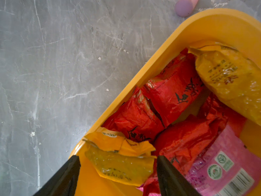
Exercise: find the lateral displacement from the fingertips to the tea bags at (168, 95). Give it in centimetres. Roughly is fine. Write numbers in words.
right six centimetres

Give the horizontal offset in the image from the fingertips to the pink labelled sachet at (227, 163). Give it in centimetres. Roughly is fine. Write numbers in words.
right eleven centimetres

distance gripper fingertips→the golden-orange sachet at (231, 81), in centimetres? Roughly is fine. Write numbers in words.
thirteen centimetres

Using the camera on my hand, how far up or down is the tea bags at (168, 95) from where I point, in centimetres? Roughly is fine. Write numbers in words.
up three centimetres

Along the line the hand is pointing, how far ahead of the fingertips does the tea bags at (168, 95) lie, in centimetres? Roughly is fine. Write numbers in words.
five centimetres

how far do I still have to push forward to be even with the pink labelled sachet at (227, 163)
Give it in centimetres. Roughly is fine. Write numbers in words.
one centimetre

